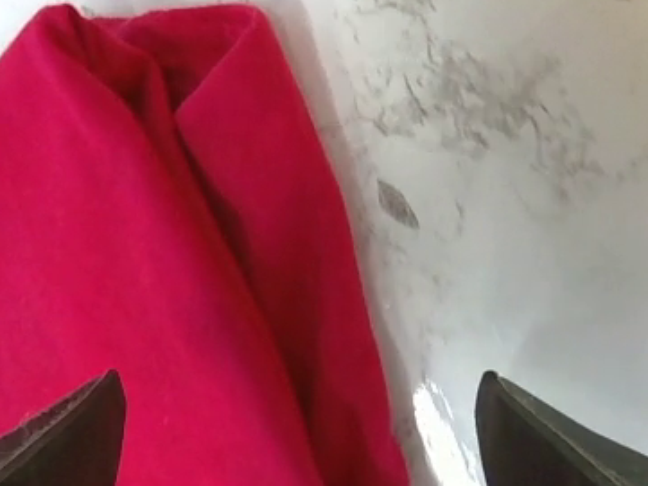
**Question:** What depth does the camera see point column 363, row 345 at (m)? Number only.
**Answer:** 0.167

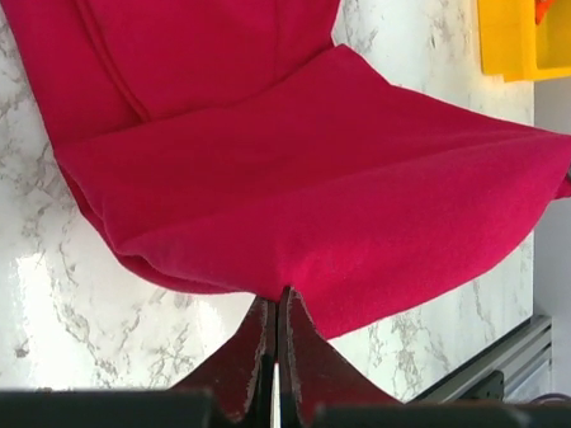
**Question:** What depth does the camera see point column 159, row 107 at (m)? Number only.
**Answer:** 0.277

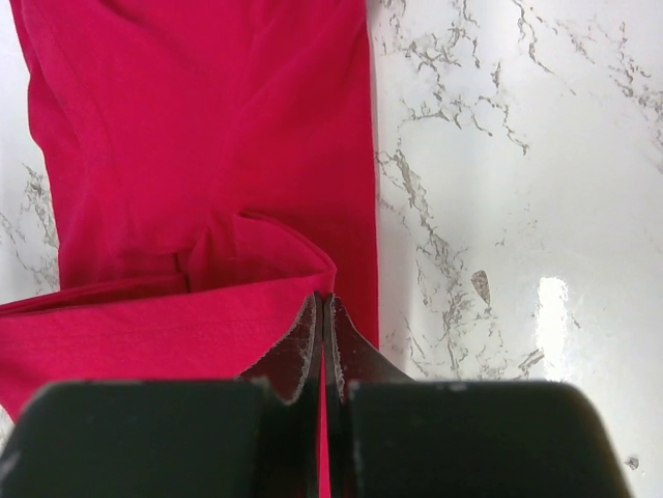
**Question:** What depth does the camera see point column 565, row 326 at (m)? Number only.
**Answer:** 0.174

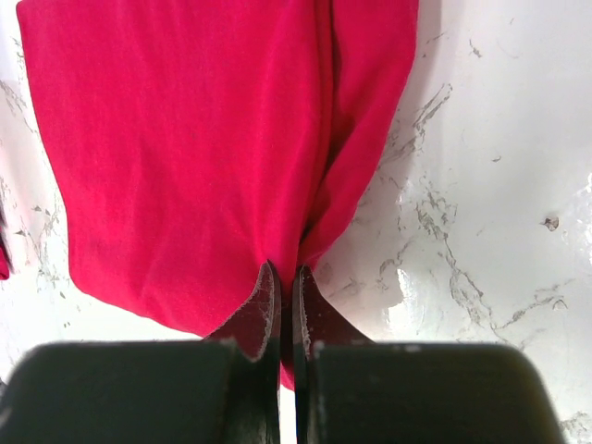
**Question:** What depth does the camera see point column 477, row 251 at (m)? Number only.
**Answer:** 0.136

